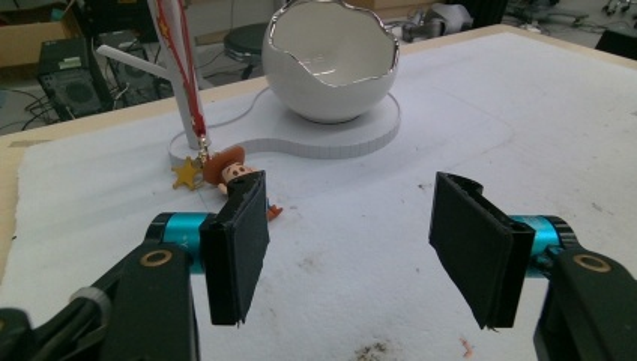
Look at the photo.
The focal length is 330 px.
Depth of pixel (144, 151) from the viewer? Tell me briefly. -> I'd estimate 31.6 centimetres.
Of the two, pixel (170, 297) and the bowl at (331, 63), which is closest to the camera? Tell me briefly. -> Pixel (170, 297) is nearer the lens.
Looking at this photo, what's the depth of pixel (601, 163)? Tell me briefly. -> That's 33.1 centimetres.
Need the closer of pixel (473, 163) and pixel (606, 248) to the camera. Tell me briefly. -> Closer: pixel (606, 248)
Judging from the image, how far is the bowl at (331, 63) from pixel (601, 163)? Tell me briefly. -> approx 30.2 centimetres
What's the depth of pixel (108, 65) in this frame? Tell me briefly. -> Somewhere near 135.0 centimetres.
